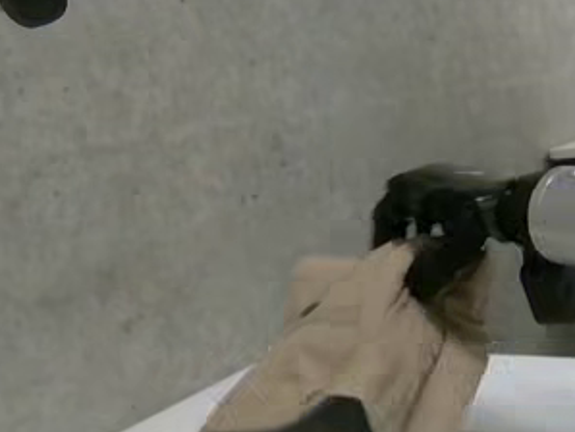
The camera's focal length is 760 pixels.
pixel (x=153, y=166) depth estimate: 881 mm
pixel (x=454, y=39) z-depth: 1439 mm
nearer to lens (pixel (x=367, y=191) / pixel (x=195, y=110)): pixel (x=195, y=110)
